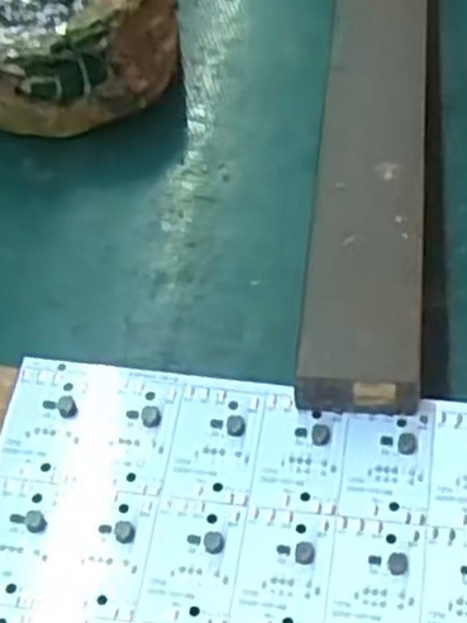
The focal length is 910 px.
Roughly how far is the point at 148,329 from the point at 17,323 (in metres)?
0.04

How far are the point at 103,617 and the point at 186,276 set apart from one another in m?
0.11

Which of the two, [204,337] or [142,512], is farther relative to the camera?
[204,337]

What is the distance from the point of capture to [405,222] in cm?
24.1

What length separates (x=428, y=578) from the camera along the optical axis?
20.0cm

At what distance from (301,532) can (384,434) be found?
1.26 inches

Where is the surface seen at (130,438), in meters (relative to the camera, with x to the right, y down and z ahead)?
(-0.025, 0.032, 0.226)

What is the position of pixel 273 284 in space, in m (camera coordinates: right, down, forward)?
(0.012, -0.008, 0.270)

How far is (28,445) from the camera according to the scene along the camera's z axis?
0.748 ft

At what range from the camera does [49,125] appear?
0.996ft

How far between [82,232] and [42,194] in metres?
0.02

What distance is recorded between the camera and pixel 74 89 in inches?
11.60

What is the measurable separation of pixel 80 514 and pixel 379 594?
7.2cm

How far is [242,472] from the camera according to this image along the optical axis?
219mm

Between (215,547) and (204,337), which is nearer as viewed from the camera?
(215,547)

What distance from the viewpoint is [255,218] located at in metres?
0.28

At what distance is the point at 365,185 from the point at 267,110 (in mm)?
72

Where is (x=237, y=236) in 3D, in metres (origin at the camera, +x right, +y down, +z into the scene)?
(0.002, -0.022, 0.282)

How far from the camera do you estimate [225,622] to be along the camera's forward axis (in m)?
0.20

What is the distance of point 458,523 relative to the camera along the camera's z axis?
0.21 metres
